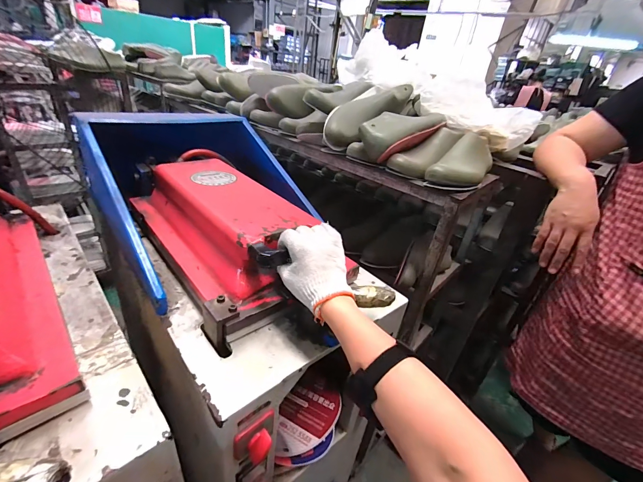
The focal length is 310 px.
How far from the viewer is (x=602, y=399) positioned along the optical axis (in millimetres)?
700

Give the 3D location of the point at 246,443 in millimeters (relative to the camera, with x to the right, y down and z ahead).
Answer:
(-102, 275, 419)

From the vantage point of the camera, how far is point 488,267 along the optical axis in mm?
821

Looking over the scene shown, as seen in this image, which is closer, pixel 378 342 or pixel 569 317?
pixel 378 342

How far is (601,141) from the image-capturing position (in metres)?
0.693

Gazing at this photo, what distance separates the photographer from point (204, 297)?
0.482m

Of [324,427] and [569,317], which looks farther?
[569,317]

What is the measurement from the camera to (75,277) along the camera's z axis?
21.80 inches

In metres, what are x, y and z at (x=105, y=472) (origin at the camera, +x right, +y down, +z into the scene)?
(-0.220, 0.236, 0.315)

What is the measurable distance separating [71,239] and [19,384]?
43.0cm

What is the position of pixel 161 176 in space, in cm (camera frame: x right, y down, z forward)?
(-36.1, -14.5, 70.0)

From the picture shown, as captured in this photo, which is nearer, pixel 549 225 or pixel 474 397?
pixel 549 225

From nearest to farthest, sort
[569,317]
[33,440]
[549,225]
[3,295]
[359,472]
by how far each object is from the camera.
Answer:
[33,440] < [3,295] < [549,225] < [569,317] < [359,472]

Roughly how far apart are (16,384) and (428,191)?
0.659 m

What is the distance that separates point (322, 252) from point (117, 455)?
0.330 m

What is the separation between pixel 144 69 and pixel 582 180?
2161mm

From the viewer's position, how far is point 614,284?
2.166 ft

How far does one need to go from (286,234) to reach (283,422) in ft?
1.538

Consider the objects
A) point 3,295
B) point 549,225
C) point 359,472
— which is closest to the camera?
point 3,295

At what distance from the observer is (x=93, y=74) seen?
1514mm

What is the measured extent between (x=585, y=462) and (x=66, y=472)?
1.258 metres

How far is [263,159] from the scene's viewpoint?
83.4 centimetres

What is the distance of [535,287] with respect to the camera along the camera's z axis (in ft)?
3.452
